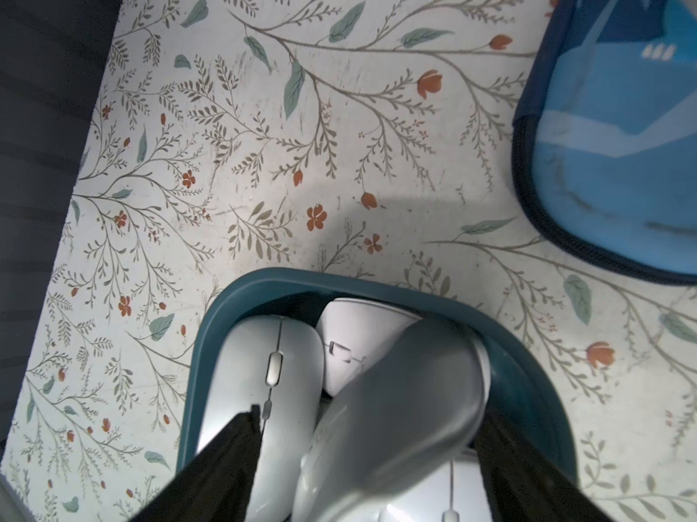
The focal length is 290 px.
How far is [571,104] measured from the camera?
11.8 centimetres

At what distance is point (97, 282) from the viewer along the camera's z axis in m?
0.297

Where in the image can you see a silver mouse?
[399, 406]

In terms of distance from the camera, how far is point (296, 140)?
0.211 m

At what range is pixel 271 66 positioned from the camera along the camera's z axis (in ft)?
0.735

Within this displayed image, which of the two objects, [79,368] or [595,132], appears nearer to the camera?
[595,132]

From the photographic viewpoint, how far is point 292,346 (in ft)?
0.496

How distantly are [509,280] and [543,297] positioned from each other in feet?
0.058

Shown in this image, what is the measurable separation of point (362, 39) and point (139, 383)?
314mm

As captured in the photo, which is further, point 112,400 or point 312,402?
point 112,400

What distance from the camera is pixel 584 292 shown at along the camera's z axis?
139 mm

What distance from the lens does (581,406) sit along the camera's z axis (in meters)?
0.137

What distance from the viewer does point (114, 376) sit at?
28.1 centimetres

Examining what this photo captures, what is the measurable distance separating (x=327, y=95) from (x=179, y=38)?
0.555 ft

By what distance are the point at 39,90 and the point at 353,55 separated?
332 millimetres

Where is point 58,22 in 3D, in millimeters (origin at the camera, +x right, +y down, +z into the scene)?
(-286, -221, 306)

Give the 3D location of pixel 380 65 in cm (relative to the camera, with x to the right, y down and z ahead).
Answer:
(2.1, -11.8, 18.8)

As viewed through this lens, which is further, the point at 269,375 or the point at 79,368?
the point at 79,368
